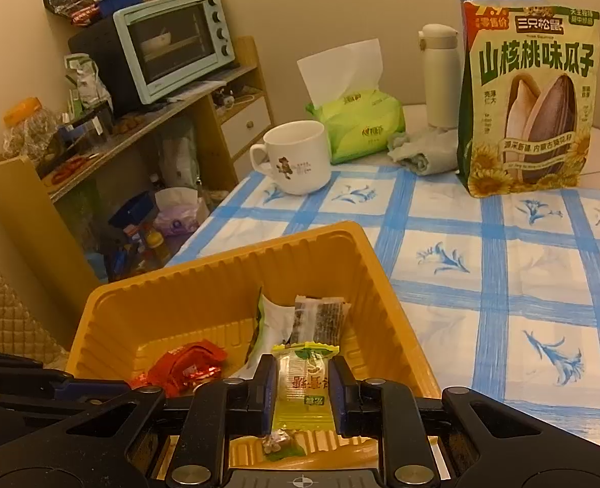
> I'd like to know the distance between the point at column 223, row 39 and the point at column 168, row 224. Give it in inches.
About 26.0 in
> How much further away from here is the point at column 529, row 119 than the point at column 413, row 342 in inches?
About 5.8 in
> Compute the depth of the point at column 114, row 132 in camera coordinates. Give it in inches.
About 34.5 in
